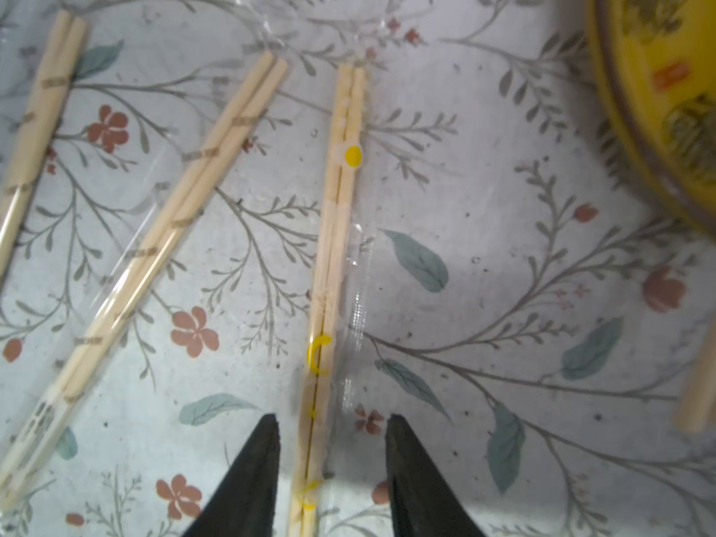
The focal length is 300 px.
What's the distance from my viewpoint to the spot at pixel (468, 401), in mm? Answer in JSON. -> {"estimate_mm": 107}
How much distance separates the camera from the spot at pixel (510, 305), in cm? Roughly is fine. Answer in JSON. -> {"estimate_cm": 10}
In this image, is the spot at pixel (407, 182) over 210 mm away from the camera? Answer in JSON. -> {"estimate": false}
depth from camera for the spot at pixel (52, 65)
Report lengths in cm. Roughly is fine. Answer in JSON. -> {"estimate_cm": 9}
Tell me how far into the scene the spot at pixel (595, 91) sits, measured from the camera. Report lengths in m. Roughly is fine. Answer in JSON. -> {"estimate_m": 0.10}
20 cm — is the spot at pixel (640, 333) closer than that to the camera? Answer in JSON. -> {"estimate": true}
